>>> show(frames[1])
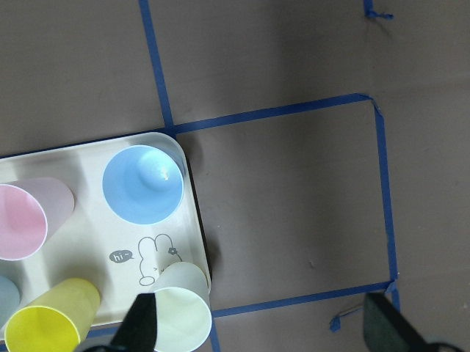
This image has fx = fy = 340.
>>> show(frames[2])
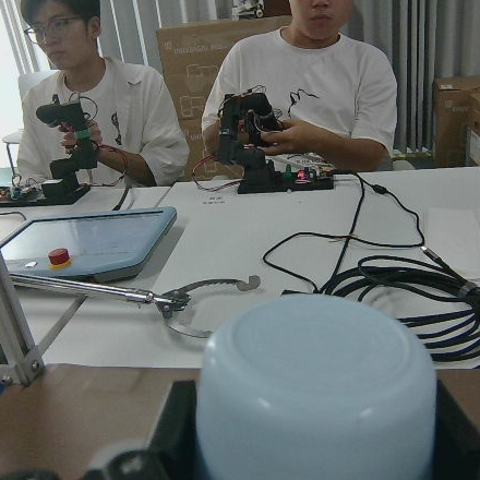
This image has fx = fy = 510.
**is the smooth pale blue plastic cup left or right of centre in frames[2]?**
right

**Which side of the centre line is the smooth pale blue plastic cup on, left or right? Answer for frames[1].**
left

